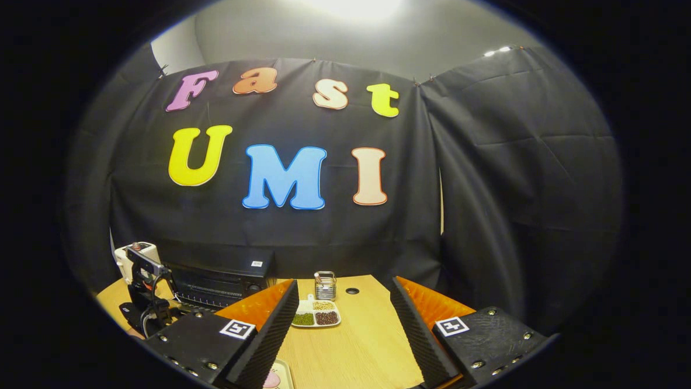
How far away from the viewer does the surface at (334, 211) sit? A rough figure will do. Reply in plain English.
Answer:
About 785 millimeters from the camera.
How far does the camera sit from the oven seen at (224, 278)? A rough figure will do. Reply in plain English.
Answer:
Roughly 355 millimeters from the viewpoint.
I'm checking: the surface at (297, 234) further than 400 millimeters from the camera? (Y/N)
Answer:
Y
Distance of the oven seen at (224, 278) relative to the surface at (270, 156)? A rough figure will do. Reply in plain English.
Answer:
Around 562 millimeters, point to point.
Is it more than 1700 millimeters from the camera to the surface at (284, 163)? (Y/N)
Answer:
N
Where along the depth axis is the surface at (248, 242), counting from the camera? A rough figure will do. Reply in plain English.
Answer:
Depth: 674 millimeters.
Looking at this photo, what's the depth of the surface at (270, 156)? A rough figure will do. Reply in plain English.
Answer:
It's roughly 725 millimeters from the lens.
